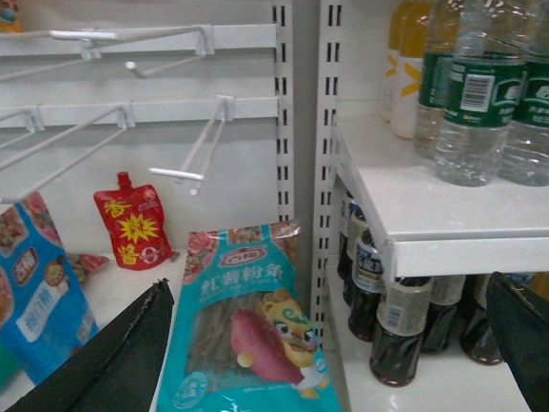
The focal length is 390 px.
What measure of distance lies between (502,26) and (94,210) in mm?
631

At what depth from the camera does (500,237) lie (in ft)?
1.00

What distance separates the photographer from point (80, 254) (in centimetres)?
64.4

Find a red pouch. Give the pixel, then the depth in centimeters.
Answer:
[132,225], 63.0 centimeters

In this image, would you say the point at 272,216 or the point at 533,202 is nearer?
the point at 533,202

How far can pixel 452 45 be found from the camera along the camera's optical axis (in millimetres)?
359

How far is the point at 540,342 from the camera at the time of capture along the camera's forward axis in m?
0.08

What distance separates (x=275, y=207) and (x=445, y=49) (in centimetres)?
39.8

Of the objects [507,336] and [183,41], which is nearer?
[507,336]

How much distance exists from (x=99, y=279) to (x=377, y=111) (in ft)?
1.74

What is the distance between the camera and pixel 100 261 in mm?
653

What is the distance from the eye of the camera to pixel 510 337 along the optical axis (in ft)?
0.29

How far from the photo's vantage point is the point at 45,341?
0.41 meters

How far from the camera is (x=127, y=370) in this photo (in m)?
0.08

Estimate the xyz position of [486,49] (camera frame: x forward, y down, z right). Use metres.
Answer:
(0.312, -0.132, 0.177)

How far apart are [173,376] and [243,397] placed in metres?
0.10

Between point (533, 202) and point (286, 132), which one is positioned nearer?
point (533, 202)

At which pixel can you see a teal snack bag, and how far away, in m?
[256, 346], 0.452 m

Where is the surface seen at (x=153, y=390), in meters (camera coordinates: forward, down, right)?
(0.091, 0.044, -0.029)
